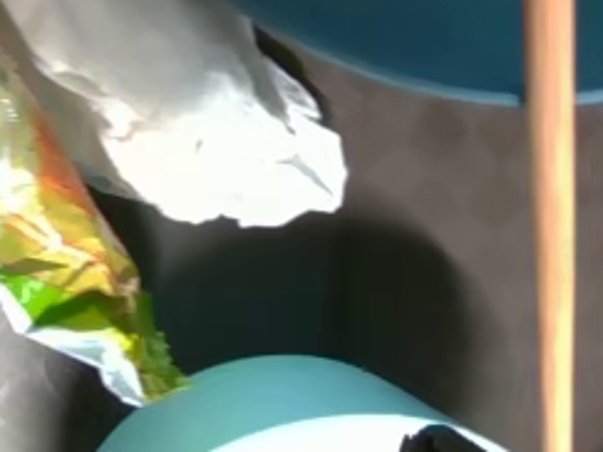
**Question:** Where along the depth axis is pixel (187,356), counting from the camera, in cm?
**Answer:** Along the camera's viewing axis, pixel (187,356) is 19.5 cm out.

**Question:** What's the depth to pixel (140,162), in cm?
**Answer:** Pixel (140,162) sits 13.1 cm from the camera.

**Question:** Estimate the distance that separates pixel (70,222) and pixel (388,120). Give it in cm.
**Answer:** The segment joining pixel (70,222) and pixel (388,120) has a length of 8.9 cm.

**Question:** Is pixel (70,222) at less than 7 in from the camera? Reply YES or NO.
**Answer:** YES

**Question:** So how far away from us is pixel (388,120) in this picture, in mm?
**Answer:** The range from the camera to pixel (388,120) is 191 mm.

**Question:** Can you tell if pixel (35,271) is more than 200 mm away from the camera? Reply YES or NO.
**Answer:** NO

